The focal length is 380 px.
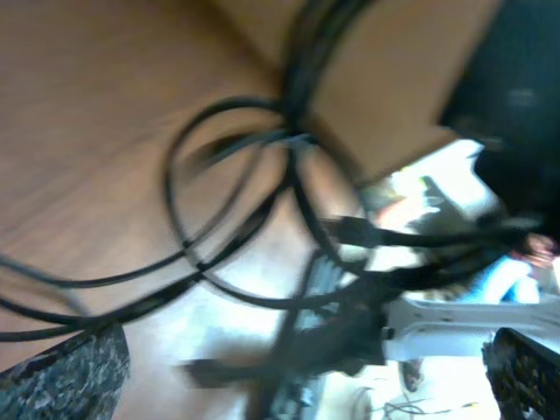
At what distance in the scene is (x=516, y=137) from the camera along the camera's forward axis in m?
0.133

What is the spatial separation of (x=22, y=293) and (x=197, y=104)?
15.08 inches

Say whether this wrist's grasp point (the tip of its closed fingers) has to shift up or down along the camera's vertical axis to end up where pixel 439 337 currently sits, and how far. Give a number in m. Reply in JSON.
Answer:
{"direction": "down", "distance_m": 0.104}

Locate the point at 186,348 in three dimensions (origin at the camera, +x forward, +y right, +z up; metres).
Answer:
(0.446, -0.107, -0.159)

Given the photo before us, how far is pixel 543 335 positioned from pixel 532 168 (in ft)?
1.050

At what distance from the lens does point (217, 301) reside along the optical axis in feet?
1.646

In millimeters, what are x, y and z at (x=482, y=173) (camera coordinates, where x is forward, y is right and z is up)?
(144, 81, 15)

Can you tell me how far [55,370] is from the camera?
0.073 meters

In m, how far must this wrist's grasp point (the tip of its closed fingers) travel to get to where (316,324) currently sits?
0.465

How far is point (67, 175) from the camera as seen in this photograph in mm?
446

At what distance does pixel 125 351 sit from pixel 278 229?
54.2 centimetres

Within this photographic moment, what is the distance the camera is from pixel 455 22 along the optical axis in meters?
0.689

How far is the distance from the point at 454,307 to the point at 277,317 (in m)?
0.253

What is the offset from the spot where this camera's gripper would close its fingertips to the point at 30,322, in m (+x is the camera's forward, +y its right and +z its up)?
(0.270, -0.234, -0.069)

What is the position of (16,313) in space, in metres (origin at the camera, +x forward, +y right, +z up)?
(0.361, -0.235, -0.093)

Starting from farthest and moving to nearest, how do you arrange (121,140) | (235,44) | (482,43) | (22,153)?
1. (235,44)
2. (121,140)
3. (22,153)
4. (482,43)

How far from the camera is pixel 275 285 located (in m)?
0.581

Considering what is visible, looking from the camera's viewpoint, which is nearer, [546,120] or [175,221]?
[546,120]

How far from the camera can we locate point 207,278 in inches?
19.96

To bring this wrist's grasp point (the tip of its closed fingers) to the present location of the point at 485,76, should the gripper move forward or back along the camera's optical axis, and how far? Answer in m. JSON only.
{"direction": "forward", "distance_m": 0.054}

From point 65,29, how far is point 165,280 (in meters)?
0.365

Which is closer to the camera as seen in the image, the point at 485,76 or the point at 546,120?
the point at 546,120

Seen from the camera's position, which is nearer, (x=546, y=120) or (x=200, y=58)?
(x=546, y=120)

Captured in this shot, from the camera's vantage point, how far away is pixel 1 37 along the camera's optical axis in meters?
0.469

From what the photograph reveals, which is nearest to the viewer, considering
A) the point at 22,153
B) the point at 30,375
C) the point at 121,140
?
the point at 30,375

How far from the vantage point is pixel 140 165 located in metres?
0.516

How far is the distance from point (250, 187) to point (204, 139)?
104mm
